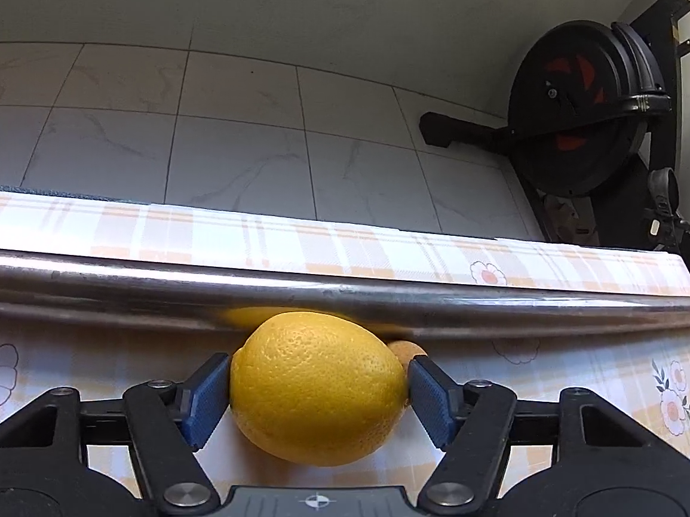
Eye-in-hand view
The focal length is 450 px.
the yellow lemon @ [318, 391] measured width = 5 centimetres
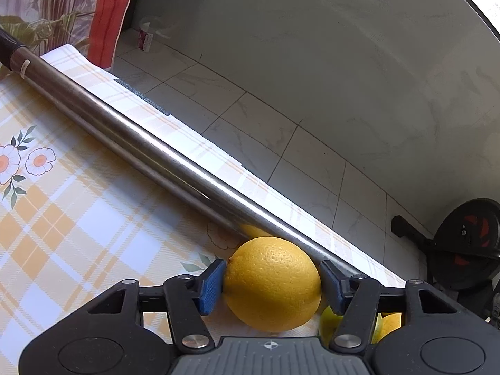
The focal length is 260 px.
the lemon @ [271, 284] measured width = 5 centimetres
